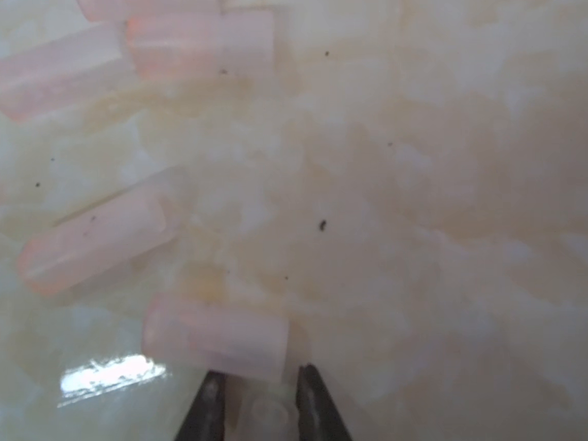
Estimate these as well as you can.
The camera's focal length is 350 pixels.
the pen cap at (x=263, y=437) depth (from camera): 102 mm
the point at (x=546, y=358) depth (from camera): 105 mm
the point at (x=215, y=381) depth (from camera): 88 mm
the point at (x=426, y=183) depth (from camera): 99 mm
